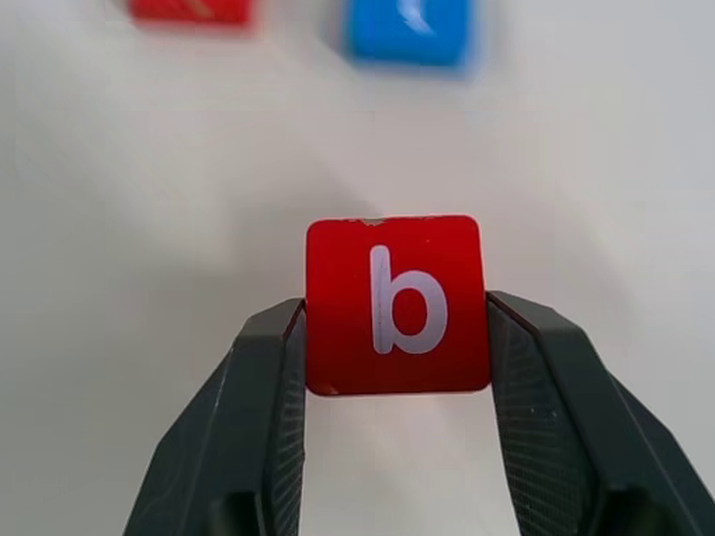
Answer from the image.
Prompt: does the point at column 489, row 59 exceed 260 millimeters in distance from the camera
Response: no

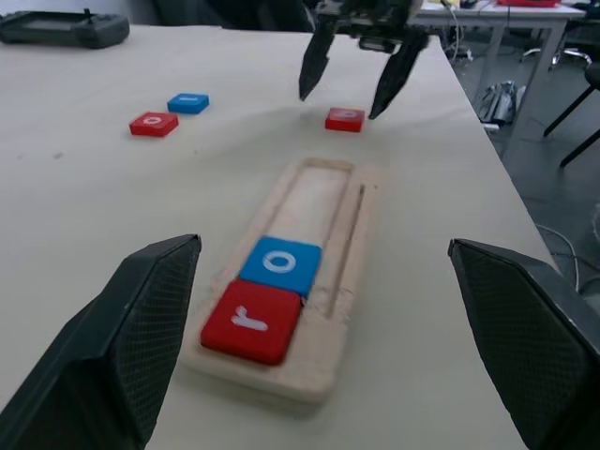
Prompt: does the point at column 211, row 375 exceed 300 millimeters in distance from the camera
Response: no

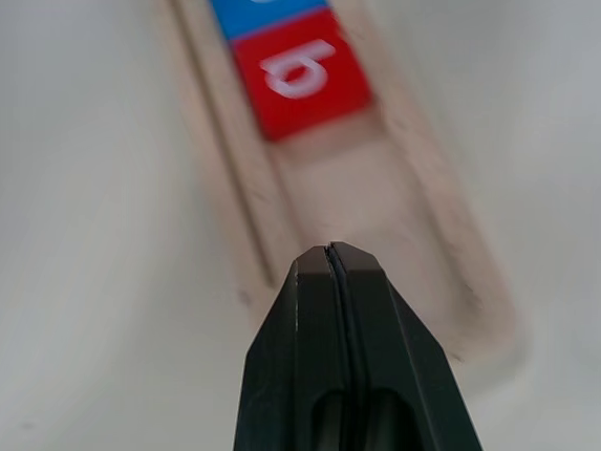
Prompt: does the point at column 274, row 18 exceed 300 millimeters in distance from the camera
Response: no

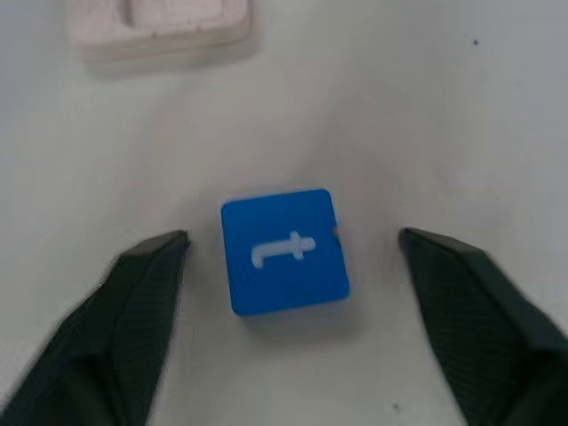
Prompt: does the point at column 126, row 256 exceed 34 millimeters in distance from the camera
Response: yes

